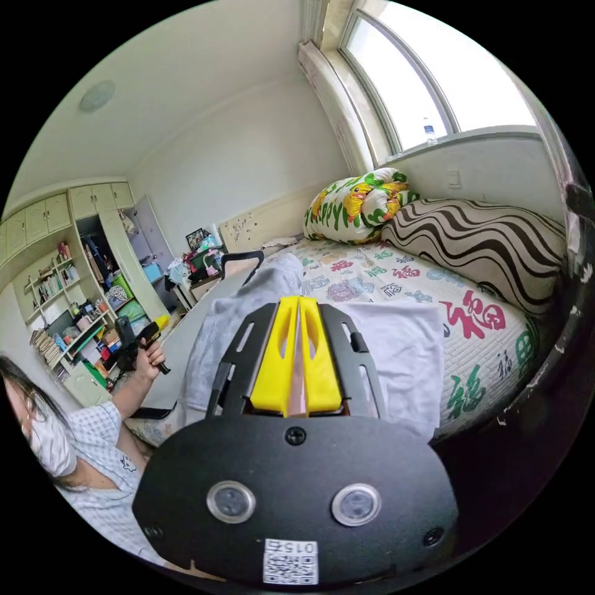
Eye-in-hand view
Can you tell how far the point at column 190, row 176 is from the camera (metres)? Just the number. Answer: 2.09
Need depth of the point at column 370, row 166 from the camera. [metres] Just the number. Answer: 1.19
How far into the scene is the point at column 254, row 174, counting from the camera (metres)? Just the number. Answer: 2.14
